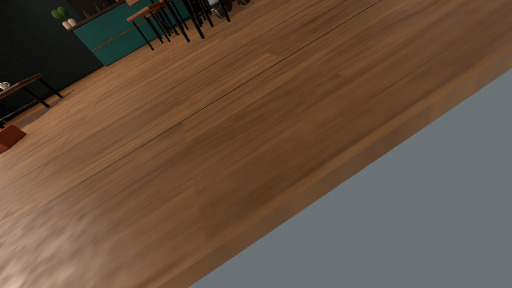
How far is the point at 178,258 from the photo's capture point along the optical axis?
308mm

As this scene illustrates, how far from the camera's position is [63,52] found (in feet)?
19.881

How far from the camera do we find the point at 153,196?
446 millimetres

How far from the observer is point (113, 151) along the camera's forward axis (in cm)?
74.2

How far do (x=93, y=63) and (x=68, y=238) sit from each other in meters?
8.364

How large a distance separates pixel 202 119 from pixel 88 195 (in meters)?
0.405

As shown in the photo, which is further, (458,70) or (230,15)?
(230,15)

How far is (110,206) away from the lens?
0.487 meters

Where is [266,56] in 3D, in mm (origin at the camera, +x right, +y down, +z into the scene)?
(44, -370, 812)

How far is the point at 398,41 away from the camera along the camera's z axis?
0.496 meters

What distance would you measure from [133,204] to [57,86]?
29.331ft

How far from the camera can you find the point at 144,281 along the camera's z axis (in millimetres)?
303

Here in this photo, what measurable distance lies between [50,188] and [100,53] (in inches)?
250.25

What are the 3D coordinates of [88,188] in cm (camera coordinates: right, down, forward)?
(-52.9, 14.0, 60.6)

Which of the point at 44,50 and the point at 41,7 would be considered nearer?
the point at 41,7

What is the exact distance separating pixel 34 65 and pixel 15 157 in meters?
7.263

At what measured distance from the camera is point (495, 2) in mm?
449

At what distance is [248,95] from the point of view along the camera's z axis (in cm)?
62.0

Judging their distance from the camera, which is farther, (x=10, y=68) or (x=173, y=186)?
(x=10, y=68)

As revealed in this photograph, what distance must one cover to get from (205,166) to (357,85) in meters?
0.395

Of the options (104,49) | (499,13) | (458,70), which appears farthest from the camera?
(104,49)

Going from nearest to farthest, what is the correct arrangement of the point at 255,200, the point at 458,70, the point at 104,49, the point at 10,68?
1. the point at 255,200
2. the point at 458,70
3. the point at 104,49
4. the point at 10,68

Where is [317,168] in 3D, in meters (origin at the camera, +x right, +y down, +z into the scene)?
(0.104, 0.041, 0.323)
